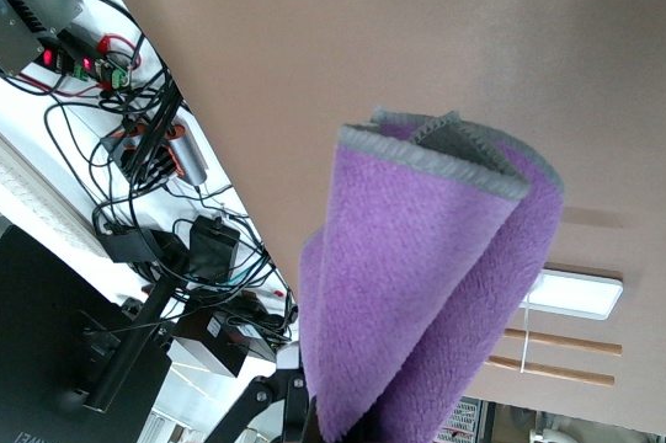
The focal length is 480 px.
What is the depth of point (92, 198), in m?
0.882
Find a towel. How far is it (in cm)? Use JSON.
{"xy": [425, 256], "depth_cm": 11.9}
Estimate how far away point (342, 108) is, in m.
0.528
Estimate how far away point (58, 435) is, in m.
0.808
